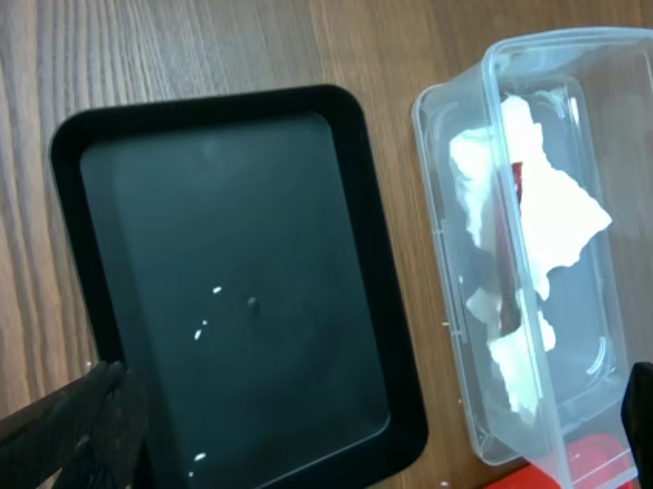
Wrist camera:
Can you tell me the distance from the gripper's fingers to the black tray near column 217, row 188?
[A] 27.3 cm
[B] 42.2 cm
A

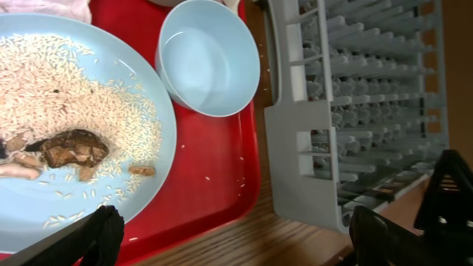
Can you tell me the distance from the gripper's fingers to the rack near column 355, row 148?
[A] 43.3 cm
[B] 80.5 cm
A

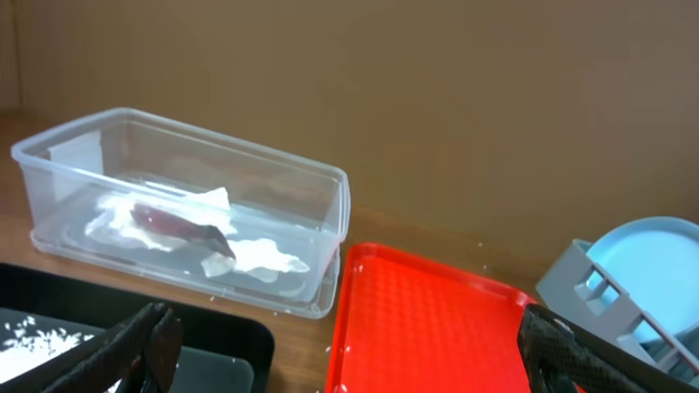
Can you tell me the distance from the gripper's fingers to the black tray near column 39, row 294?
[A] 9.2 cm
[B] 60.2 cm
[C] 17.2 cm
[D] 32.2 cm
D

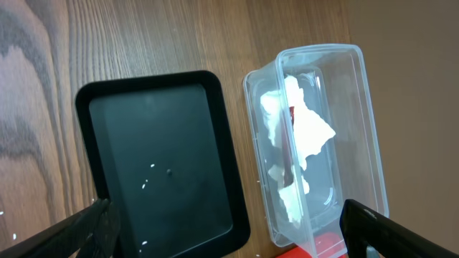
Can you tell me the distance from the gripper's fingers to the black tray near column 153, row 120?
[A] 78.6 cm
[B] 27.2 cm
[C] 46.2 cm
B

